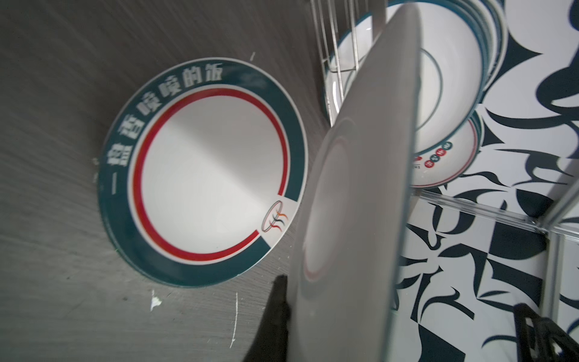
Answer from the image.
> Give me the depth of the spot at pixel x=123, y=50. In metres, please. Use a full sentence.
Seen from the camera, the spot at pixel x=123, y=50 lies at a depth of 0.141 m.
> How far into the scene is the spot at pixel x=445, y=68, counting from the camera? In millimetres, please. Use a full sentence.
The camera is separated from the spot at pixel x=445, y=68 by 231 mm.
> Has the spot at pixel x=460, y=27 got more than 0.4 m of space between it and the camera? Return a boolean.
false
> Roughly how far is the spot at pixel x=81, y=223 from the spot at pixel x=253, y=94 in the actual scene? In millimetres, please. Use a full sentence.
As the crow flies, the spot at pixel x=81, y=223 to the spot at pixel x=253, y=94 is 161 mm.
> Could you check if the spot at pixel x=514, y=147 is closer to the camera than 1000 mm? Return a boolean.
true
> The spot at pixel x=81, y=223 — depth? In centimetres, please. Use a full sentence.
The distance between the lens and the spot at pixel x=81, y=223 is 14.4 cm.
